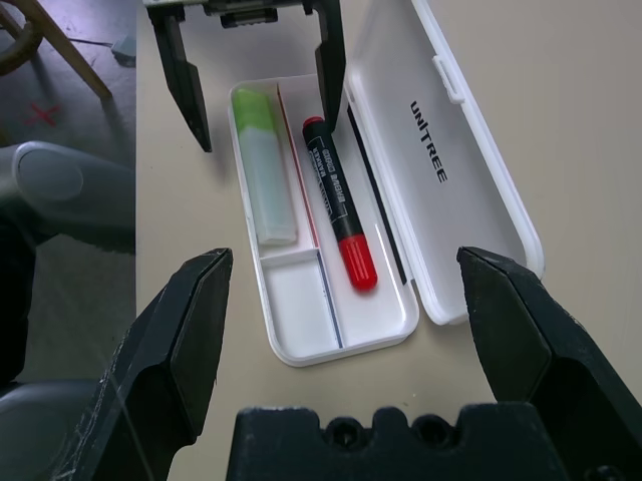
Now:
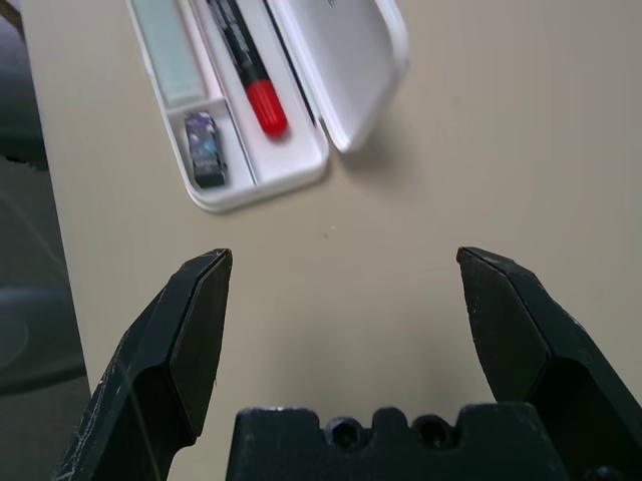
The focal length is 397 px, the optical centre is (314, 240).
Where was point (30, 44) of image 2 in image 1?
[142, 175]
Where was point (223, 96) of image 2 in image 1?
[316, 247]
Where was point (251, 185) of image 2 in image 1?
[335, 345]
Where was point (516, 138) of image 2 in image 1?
[610, 317]
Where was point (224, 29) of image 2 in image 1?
[322, 177]
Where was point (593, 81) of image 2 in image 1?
out of view
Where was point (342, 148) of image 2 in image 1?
[435, 319]
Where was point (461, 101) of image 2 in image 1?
[552, 270]
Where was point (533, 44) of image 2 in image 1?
[624, 217]
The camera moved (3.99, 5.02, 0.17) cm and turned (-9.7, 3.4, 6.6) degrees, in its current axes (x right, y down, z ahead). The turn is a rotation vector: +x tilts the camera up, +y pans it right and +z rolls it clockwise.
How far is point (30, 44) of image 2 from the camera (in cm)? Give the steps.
Match in image 1: (142, 175)
Lens distortion: small
Corrected for the turn = (142, 175) rotated by (9.7, -3.4, -6.6) degrees = (95, 124)
Parallax in y = 124 - 44 = 80 px
Pixels from centre = 124 - 240 = -116 px
Depth = (focal length · move down - pixels from centre · move ahead) / parallax = (397 · 5.02 - (-116) · 0.17) / 80 = (1992.94 - (-19.72)) / 80 = 2012.66 / 80 = 25.2 cm
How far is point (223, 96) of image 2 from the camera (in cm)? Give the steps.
Match in image 1: (316, 247)
Lens distortion: small
Corrected for the turn = (316, 247) rotated by (9.7, -3.4, -6.6) degrees = (289, 181)
Parallax in y = 181 - 96 = 85 px
Pixels from centre = 181 - 240 = -59 px
Depth = (focal length · move down - pixels from centre · move ahead) / parallax = (397 · 5.02 - (-59) · 0.17) / 85 = (1992.94 - (-10.03)) / 85 = 2002.97 / 85 = 23.6 cm
